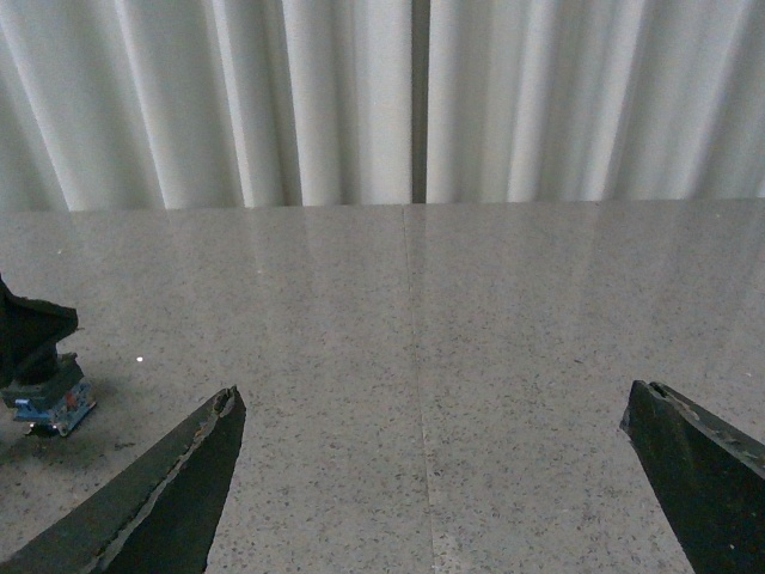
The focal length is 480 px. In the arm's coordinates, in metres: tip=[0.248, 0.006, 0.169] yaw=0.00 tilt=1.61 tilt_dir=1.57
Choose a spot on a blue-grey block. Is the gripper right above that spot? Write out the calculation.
Blue-grey block: at (48, 401)
Where the gripper would land: below the picture
Gap right in the picture ≈ -0.209 m
Gap up in the picture ≈ 0.137 m
Picture right, in the arm's axes = (cos(yaw), sin(yaw)) = (cos(0.00), sin(0.00)) = (1.000, 0.000)
Picture up, in the arm's axes = (-sin(yaw), cos(yaw)) = (0.000, 1.000)
Move = gap right × picture right + gap up × picture up = -0.209 × (1.000, 0.000) + 0.137 × (0.000, 1.000) = (-0.209, 0.137) m
New position = tip + move = (0.248, 0.006) + (-0.209, 0.137) = (0.039, 0.143) m
Length of the move = √((-0.209)² + 0.137²) = 0.250 m
Lined up (within 0.02 m)? 0.250 ≥ 0.02, so no
